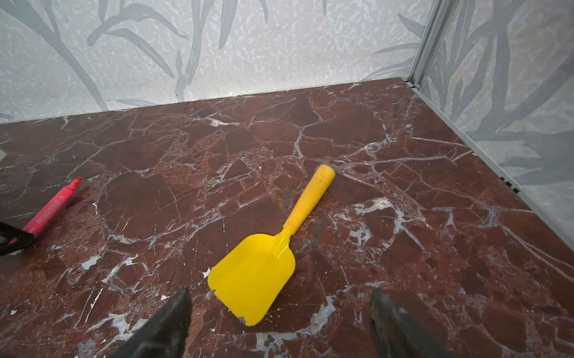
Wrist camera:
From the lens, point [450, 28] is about 44.9 centimetres away.
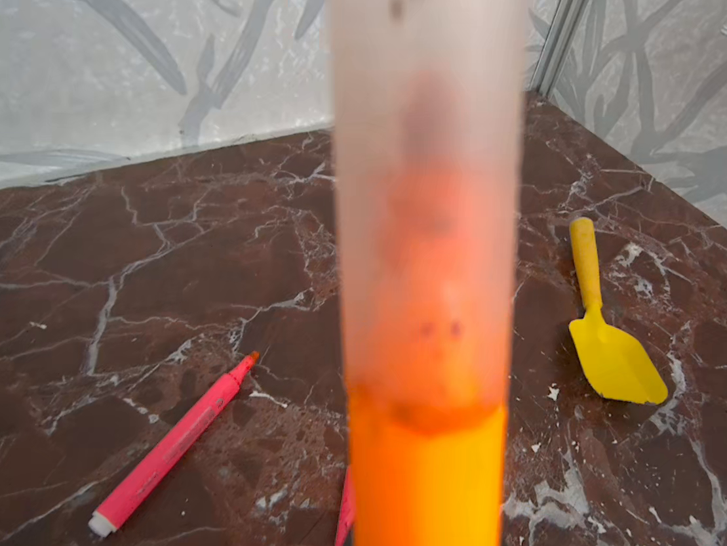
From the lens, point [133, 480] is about 27.5 centimetres away.
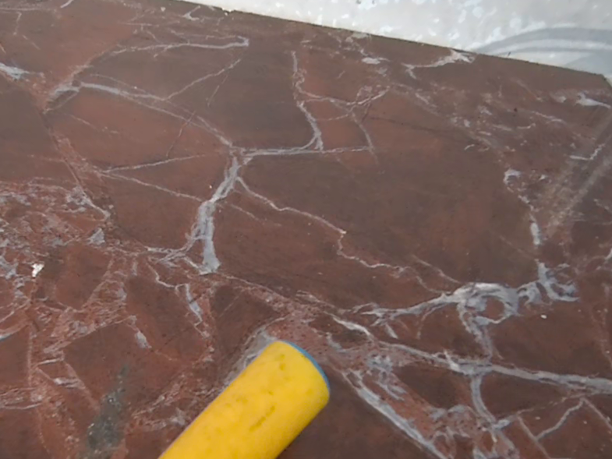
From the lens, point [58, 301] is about 18.7 centimetres away.
